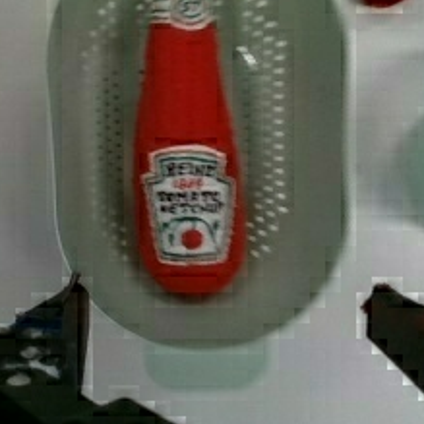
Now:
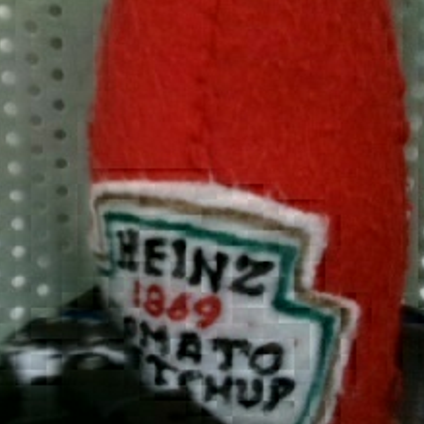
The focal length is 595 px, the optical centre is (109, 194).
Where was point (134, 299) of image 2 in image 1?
moved
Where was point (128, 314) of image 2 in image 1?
moved
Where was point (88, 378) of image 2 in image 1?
on the gripper
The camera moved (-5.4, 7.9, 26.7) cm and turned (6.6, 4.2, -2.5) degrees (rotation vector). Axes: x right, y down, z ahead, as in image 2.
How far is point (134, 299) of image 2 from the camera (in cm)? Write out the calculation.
Match in image 1: it moved, so can't triangulate
Depth ≈ 12.3 cm
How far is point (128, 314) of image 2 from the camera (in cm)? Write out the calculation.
Match in image 1: it moved, so can't triangulate
Depth ≈ 12.5 cm
